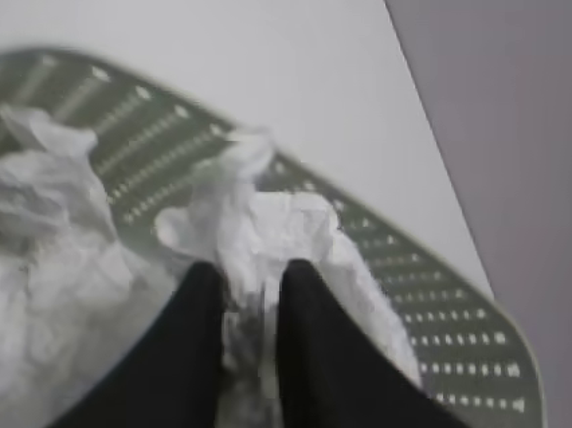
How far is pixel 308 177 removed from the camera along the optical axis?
0.571 feet

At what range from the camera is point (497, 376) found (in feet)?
0.716

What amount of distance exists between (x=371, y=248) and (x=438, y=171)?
0.515 feet

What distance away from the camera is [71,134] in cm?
15.3

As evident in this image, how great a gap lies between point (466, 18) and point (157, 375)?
28.2 centimetres

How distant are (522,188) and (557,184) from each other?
1.8cm

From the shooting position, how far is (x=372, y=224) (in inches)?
7.37

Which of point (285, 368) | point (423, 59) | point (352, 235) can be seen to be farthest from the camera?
point (423, 59)

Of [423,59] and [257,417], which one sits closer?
[257,417]

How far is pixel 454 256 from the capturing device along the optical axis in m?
0.339

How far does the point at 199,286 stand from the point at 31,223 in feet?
0.257

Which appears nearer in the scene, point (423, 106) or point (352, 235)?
point (352, 235)

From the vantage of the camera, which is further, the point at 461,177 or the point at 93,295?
the point at 461,177

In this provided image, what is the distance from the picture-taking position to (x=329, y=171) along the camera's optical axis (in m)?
0.302

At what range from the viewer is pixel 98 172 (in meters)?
0.195

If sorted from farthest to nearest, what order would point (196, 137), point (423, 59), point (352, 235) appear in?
point (423, 59), point (352, 235), point (196, 137)

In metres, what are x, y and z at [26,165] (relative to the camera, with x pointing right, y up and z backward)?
(-0.060, 0.011, -0.151)

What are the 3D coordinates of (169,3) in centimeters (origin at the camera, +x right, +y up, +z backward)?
(-4.8, 8.7, -26.7)

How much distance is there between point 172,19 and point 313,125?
79 mm

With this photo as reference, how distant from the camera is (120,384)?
81 mm

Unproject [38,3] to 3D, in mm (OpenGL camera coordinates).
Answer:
(-90, 77, -235)

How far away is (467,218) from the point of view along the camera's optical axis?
1.145 feet

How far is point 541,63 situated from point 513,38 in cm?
1.8
